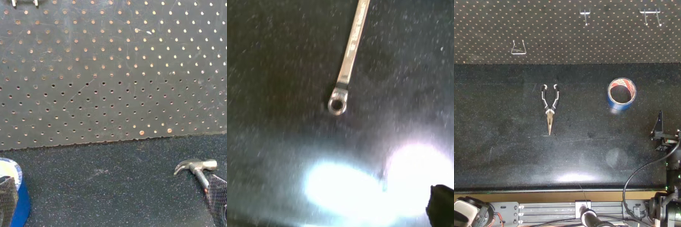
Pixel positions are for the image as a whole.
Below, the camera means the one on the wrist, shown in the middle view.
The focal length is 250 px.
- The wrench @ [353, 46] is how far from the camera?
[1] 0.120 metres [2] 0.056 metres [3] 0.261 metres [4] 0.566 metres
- 3
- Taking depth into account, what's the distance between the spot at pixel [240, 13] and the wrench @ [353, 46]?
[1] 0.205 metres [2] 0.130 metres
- 2
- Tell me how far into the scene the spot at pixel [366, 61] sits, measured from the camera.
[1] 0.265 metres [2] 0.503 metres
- 1
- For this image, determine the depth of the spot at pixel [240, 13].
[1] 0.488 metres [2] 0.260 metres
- 2
